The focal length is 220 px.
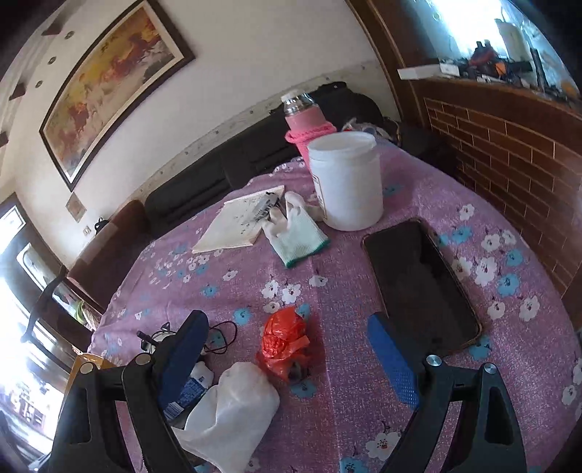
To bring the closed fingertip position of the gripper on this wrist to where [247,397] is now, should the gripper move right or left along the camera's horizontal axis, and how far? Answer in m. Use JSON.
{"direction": "left", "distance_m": 0.034}

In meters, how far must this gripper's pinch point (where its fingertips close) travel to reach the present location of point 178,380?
0.075

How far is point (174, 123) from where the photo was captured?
1.355 metres

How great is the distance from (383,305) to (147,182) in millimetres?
2066

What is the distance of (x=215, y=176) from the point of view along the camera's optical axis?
1425 mm

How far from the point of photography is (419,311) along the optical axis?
161 millimetres

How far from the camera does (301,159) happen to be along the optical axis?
0.536 meters

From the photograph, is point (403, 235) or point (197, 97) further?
point (197, 97)

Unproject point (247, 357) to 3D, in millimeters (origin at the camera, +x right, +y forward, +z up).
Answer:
(-43, 215, -113)

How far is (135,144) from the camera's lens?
1407 mm

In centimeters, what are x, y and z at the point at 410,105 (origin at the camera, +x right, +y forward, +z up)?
(75.7, 100.4, 90.0)

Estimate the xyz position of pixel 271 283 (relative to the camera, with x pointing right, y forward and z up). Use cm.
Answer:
(-2.0, 27.8, -4.0)

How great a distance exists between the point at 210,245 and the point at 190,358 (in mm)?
390

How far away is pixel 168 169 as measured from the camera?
62.21 inches

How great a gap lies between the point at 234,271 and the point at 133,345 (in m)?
0.259

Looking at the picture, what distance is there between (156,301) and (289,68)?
1.600 metres

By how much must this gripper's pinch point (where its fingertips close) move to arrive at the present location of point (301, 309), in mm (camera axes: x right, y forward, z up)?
(13, 96, -24)

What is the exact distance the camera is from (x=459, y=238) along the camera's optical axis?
174 millimetres

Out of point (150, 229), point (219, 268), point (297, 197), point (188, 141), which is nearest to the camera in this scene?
point (297, 197)

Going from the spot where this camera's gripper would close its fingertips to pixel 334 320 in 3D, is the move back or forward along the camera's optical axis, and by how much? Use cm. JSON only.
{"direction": "forward", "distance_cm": 7.1}

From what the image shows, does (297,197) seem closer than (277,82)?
Yes

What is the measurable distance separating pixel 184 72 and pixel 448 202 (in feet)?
5.943

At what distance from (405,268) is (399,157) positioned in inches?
7.24

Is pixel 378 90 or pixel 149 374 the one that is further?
pixel 378 90

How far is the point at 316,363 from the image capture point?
0.180 m

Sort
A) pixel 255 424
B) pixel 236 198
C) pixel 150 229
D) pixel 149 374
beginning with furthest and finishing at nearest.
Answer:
pixel 150 229, pixel 236 198, pixel 255 424, pixel 149 374

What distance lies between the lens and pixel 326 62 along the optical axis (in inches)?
44.56
